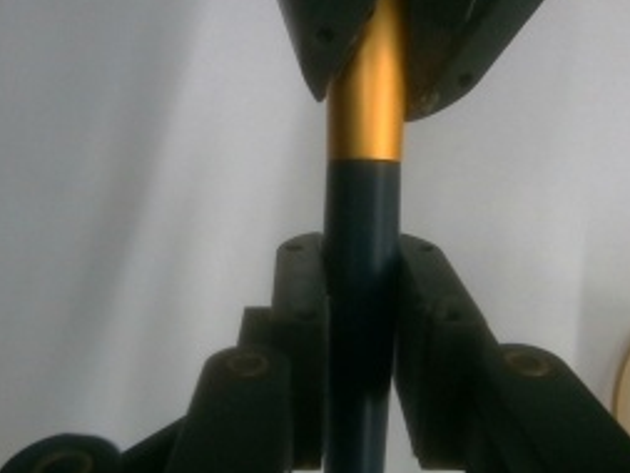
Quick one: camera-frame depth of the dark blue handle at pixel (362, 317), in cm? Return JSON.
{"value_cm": 8.4}
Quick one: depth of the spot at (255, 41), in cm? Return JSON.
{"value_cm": 17.7}
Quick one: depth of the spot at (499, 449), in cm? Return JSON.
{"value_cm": 6.1}
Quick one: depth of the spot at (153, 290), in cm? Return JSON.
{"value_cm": 15.2}
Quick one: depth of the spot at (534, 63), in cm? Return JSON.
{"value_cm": 25.4}
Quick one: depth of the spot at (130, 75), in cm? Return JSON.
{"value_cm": 15.5}
